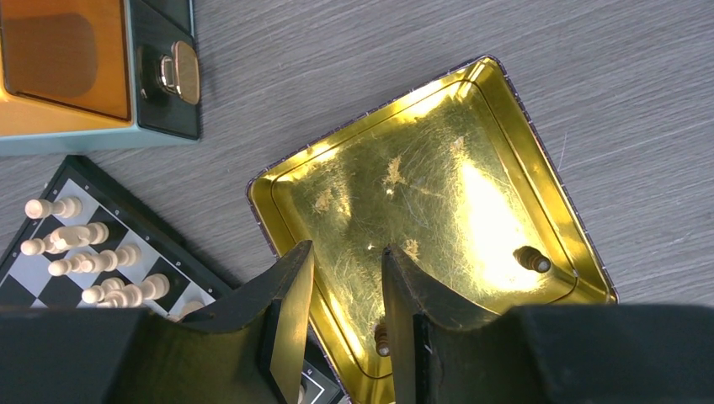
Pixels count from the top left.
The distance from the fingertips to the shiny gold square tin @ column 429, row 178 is five inches.
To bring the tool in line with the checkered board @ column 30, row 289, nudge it left.
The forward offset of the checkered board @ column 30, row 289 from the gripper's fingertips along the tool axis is two inches.
